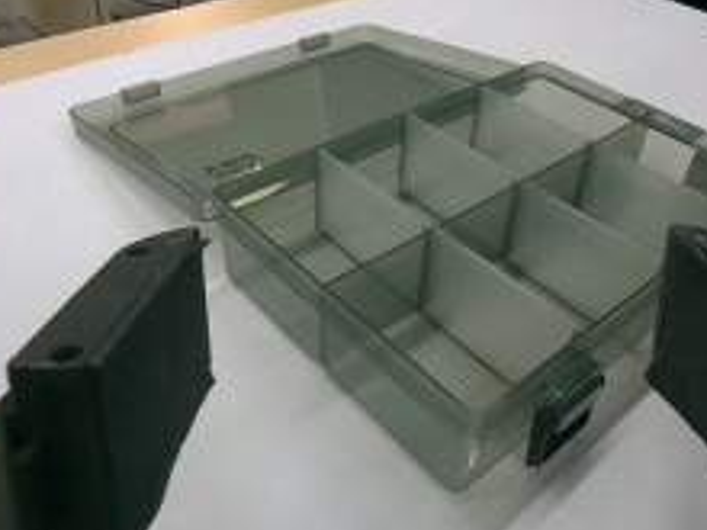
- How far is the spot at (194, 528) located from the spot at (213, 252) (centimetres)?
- Around 11.9 centimetres
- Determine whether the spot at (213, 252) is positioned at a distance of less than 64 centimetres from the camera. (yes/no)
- Yes
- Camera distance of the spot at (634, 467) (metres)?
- Around 0.217 metres
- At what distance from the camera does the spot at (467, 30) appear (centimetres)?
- Around 47.5 centimetres
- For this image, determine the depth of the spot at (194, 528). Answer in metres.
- Around 0.197 metres
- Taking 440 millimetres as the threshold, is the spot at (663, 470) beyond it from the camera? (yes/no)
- No
